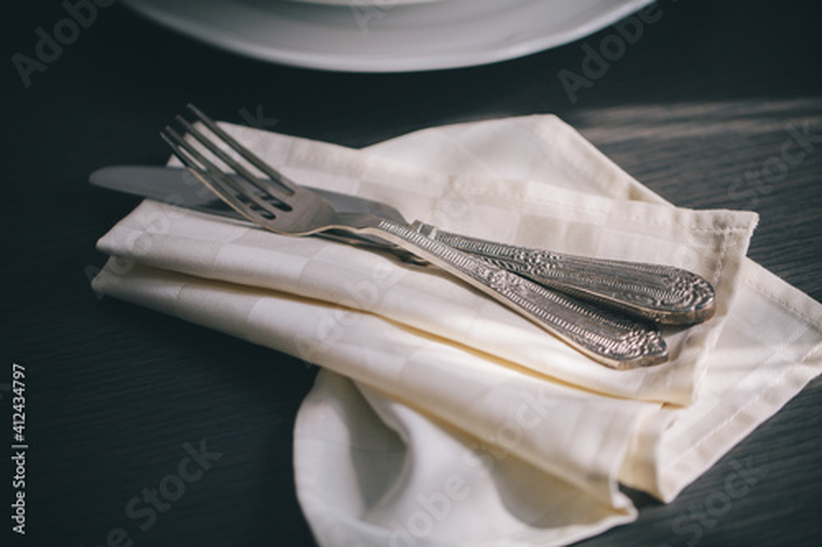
point-to-point distance the silver cutlery at column 535, row 265–the fork at column 467, row 268 - 1 in
camera-to-silver cutlery at column 535, row 265 distance - 15 in
the silver cutlery at column 535, row 265 length estimate - 8 in
physical length of the fork at column 467, row 268 - 7 in
object length the engraved silverware handle at column 536, row 303 - 4 in
